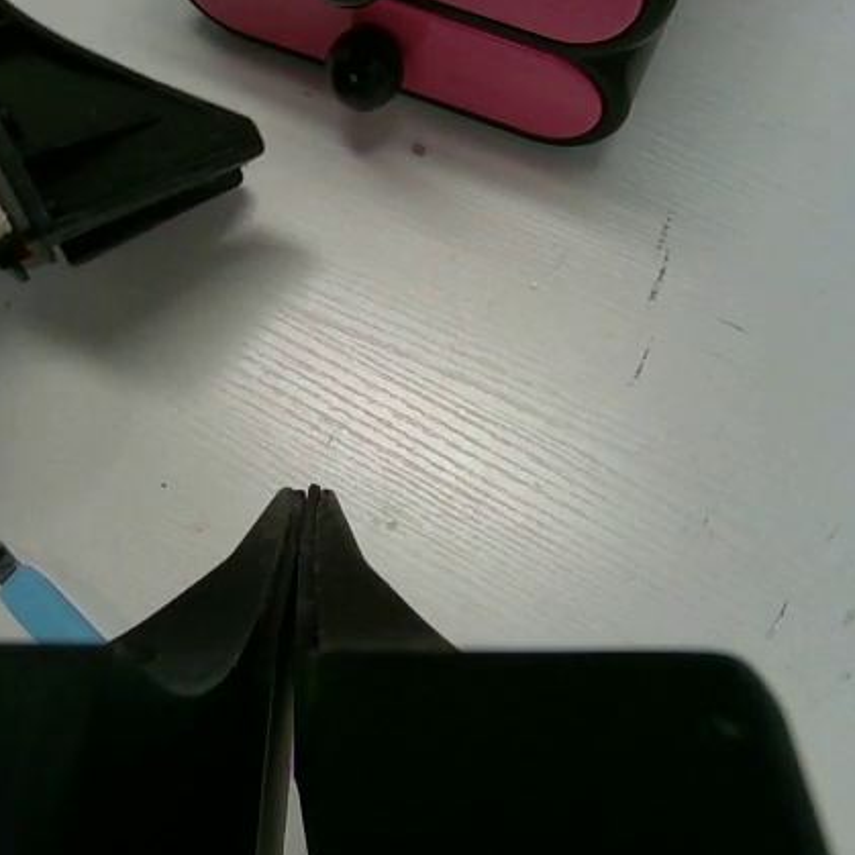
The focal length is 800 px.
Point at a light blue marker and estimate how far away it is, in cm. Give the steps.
Pixel: (39, 607)
Edges: (17, 621), (53, 585)
Size in pixels = sqrt((53 - 17)^2 + (621 - 585)^2) = 51 px
True size: about 2.0 cm
Depth = focal length * true size / size in pixels = 800 * 2.0 / 51 = 31.4 cm
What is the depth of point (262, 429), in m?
0.319
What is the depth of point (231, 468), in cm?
31.7
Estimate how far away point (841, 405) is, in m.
0.298
